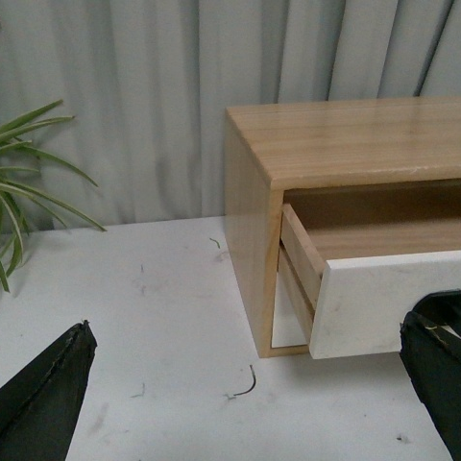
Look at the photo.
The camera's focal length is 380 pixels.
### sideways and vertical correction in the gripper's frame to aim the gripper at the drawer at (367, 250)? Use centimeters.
14 cm to the right / 11 cm down

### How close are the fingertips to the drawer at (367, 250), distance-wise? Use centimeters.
about 27 cm

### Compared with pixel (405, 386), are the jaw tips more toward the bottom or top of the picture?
top

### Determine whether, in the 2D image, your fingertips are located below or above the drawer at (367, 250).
below

